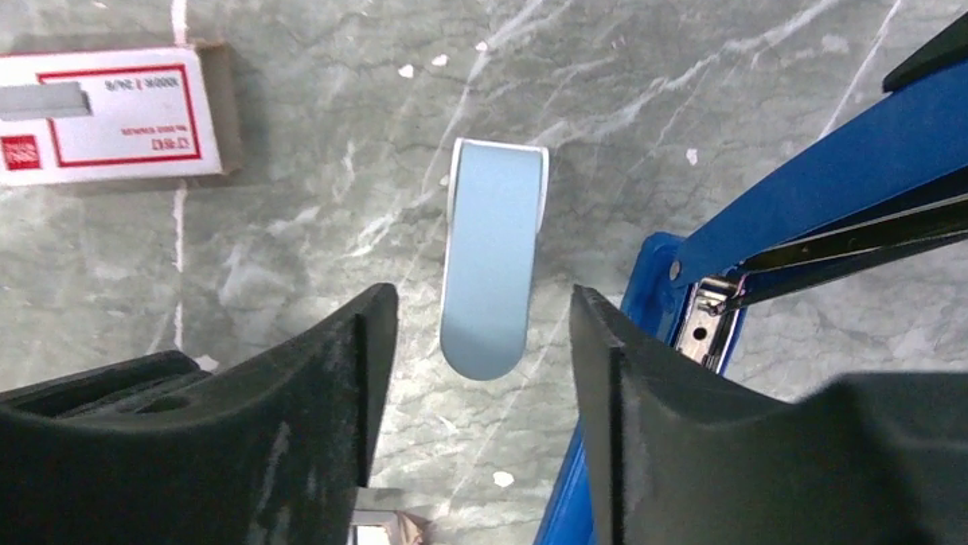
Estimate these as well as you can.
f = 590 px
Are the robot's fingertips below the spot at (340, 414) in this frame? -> Nope
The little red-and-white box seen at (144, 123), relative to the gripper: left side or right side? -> left
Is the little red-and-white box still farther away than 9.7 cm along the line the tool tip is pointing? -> Nope
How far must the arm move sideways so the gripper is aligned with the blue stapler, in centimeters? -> right: 7.0
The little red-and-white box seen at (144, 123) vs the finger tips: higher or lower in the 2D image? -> Higher
